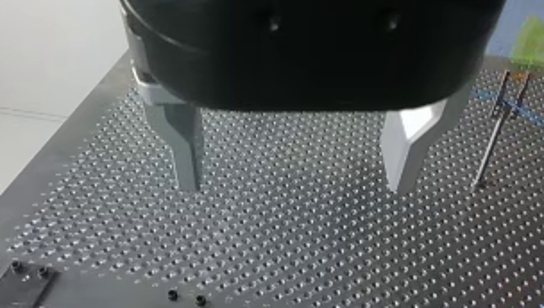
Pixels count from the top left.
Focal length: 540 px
[request] Estimate depth: point x=40, y=49.
A. 1.86 m
B. 1.23 m
C. 2.80 m
D. 0.82 m
[reply] A
[request] i need the depth for point x=13, y=172
A. 1.79 m
B. 2.80 m
C. 1.15 m
D. 4.38 m
[reply] A
[request] Which of point x=18, y=102 and point x=129, y=90 is at the greater distance from the camera?
A. point x=18, y=102
B. point x=129, y=90
[reply] A
[request] Depth to point x=59, y=77, please.
A. 1.91 m
B. 0.95 m
C. 3.83 m
[reply] A
[request] Using depth, how far is point x=108, y=94 from point x=129, y=90?
A. 0.06 m
B. 0.03 m
[reply] B
[request] depth from camera for point x=219, y=305
A. 0.37 m
B. 0.84 m
C. 0.56 m
D. 1.26 m
[reply] C
[request] What's the distance from my viewpoint to point x=108, y=94?
A. 0.60 m
B. 0.42 m
C. 0.87 m
D. 1.26 m
[reply] C
